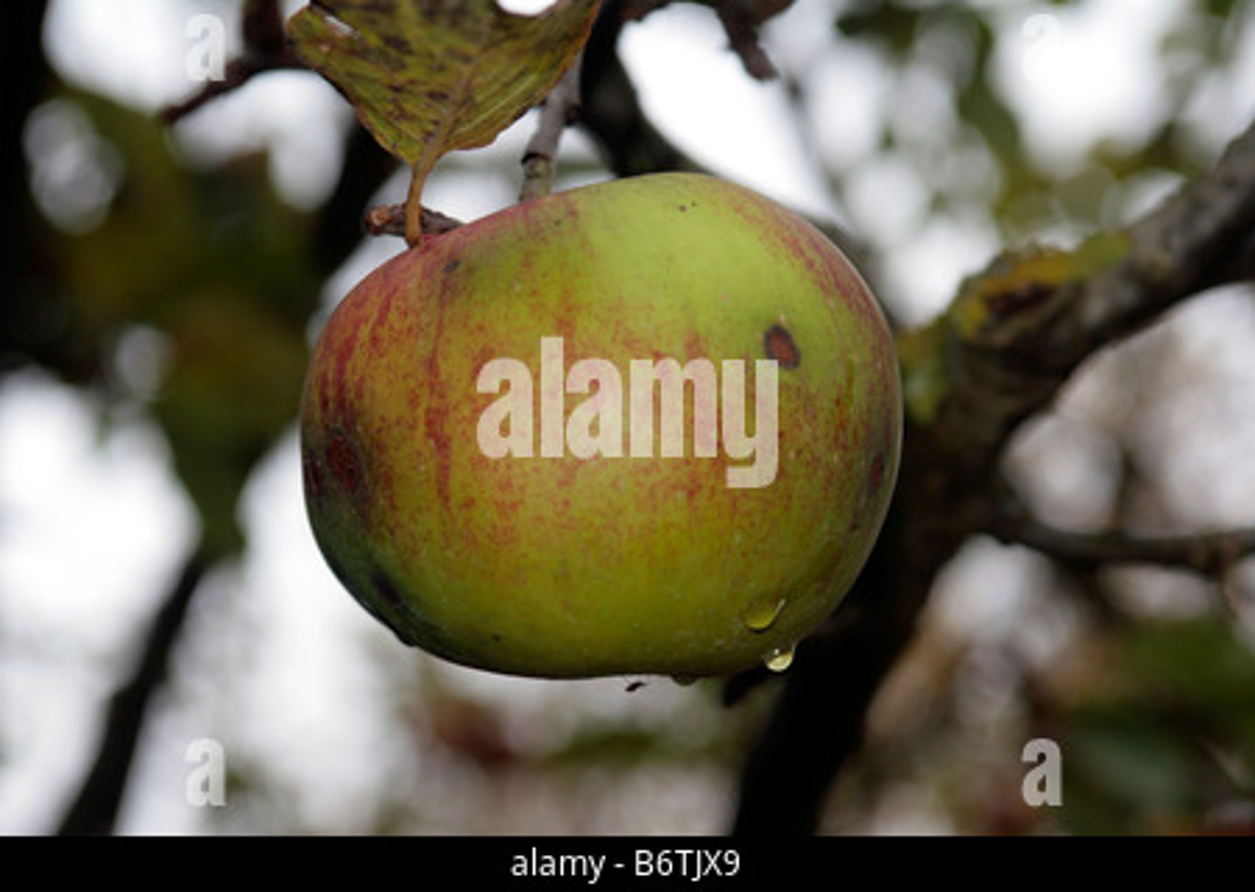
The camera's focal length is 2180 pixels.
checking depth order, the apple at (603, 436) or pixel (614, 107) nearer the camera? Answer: apple at (603, 436)
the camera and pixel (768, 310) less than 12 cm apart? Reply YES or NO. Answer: NO
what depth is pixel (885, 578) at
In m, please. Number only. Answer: 0.423
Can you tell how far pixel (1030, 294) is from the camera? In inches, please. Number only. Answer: 15.4
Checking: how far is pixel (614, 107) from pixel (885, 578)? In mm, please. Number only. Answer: 108
